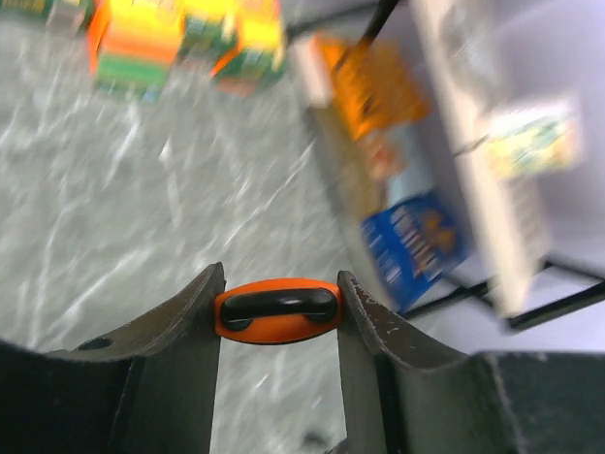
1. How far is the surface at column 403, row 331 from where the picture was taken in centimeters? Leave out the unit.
9.0
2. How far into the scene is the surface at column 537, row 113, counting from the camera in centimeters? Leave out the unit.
44.7
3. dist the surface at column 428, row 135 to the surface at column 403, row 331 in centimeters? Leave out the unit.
77.8
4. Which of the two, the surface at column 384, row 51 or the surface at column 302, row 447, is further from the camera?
surface at column 384, row 51
